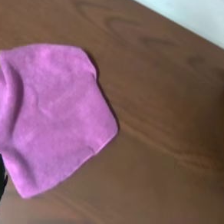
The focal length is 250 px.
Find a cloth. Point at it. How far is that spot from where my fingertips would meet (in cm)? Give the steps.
Where the fingertips would meet: at (122, 176), depth: about 9.5 cm
Cloth: at (45, 113), depth: about 51.4 cm
Forward = object depth - fingertip depth = 51.4 - 9.5 = 41.9 cm
Right of the fingertips: about -15.9 cm
Down from the fingertips: about 2.6 cm
Distance = sqrt(forward^2 + right^2 + down^2) = sqrt(41.9^2 + (-15.9)^2 + 2.6^2) = 44.9 cm
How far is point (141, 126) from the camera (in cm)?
55.6
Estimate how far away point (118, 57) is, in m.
0.608
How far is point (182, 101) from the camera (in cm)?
60.3
